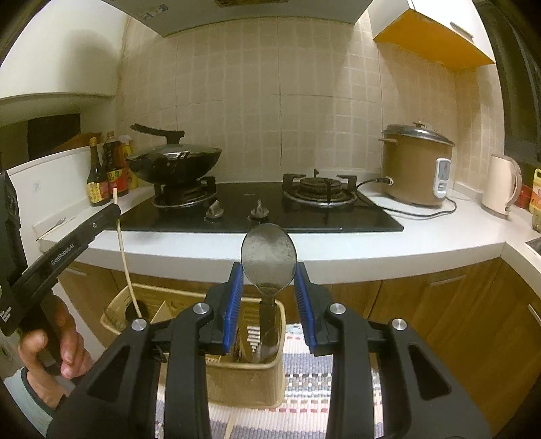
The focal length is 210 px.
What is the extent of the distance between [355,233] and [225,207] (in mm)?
315

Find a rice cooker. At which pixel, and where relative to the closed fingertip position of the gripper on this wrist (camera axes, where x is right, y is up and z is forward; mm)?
(416, 165), offset (428, 193, 352)

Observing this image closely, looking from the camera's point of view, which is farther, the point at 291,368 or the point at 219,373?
the point at 291,368

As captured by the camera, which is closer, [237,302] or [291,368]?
[237,302]

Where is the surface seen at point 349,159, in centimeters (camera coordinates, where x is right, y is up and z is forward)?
(33.9, 25.5, 80.5)

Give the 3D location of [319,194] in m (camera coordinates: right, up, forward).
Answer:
(0.134, 0.070, 0.549)

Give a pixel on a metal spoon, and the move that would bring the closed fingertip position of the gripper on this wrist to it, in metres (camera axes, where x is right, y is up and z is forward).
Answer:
(269, 253), offset (-0.001, 0.015, 0.000)

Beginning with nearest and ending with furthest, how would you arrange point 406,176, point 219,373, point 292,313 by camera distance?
point 219,373
point 292,313
point 406,176

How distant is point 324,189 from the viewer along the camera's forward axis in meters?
0.542

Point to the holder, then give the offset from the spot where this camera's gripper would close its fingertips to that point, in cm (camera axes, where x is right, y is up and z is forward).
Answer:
[243,382], offset (-2.3, -10.5, 1.0)

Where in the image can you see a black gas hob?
(257, 203)

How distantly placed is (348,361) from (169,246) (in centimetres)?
36.3

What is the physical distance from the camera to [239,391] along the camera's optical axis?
154 mm

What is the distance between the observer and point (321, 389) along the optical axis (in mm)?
196

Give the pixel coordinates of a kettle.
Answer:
(500, 186)

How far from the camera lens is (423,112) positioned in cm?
68.3

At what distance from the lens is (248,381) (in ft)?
0.452

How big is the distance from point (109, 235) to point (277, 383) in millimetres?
465

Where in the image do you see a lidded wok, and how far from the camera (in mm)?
(176, 162), 456 mm

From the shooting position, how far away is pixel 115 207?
172mm

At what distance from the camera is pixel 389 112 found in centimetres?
70.8

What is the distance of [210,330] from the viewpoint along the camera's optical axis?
6.9 centimetres

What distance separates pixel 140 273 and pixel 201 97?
2.381ft
